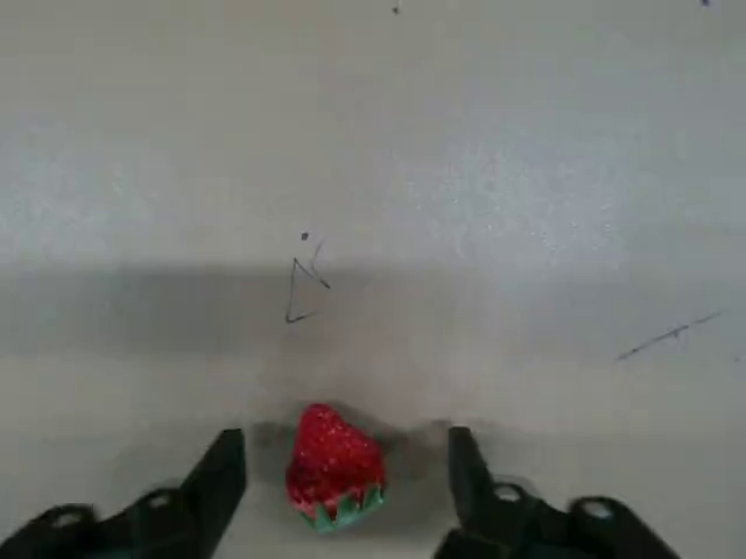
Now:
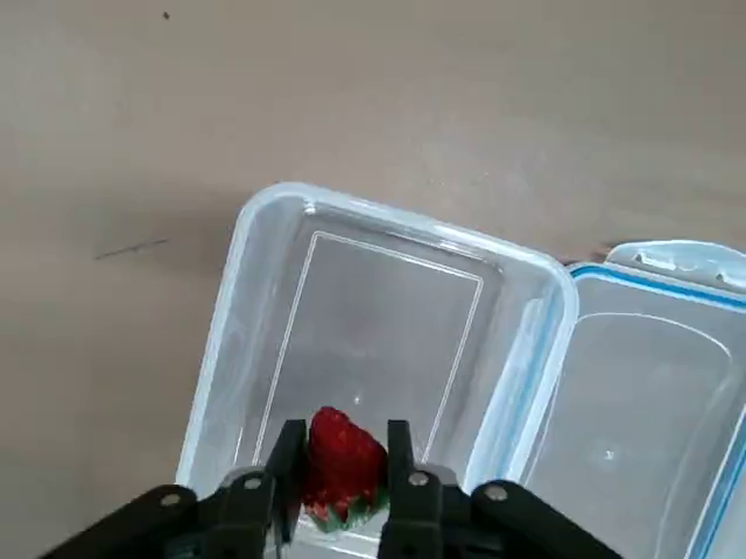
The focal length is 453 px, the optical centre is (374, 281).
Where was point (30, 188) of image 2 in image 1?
[529, 274]
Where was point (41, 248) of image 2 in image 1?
[545, 358]
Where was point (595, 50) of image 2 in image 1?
out of view
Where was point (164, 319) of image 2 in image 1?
[729, 431]
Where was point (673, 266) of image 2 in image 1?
out of view
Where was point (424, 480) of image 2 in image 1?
on the gripper
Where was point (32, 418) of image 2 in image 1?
out of view
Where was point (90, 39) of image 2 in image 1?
[604, 58]
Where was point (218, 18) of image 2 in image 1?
out of view
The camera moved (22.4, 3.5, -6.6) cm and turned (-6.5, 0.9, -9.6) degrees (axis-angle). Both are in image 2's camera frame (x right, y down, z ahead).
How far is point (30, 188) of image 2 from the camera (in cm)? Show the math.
In image 1: (529, 274)
Lens distortion: small
Without the rotation = (529, 274) rotated by (6.5, -0.9, 9.6) degrees = (525, 248)
Disparity in x = 525 − 30 = 495 px
Pixels from centre = 525 − 374 = 151 px
Depth = (focal length × move right − pixels from centre × move ahead) / disparity = (453 × 22.4 − 151 × (-6.6)) / 495 = (10147.2 − (-996.6)) / 495 = 11143.8 / 495 = 22.5 cm
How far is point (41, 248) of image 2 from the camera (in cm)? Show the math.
In image 1: (545, 358)
Lens distortion: small
Without the rotation = (545, 358) rotated by (6.5, -0.9, 9.6) degrees = (524, 332)
Disparity in x = 524 − 41 = 483 px
Pixels from centre = 524 − 374 = 150 px
Depth = (focal length × move right − pixels from centre × move ahead) / disparity = (453 × 22.4 − 150 × (-6.6)) / 483 = (10147.2 − (-990)) / 483 = 11137.2 / 483 = 23.1 cm
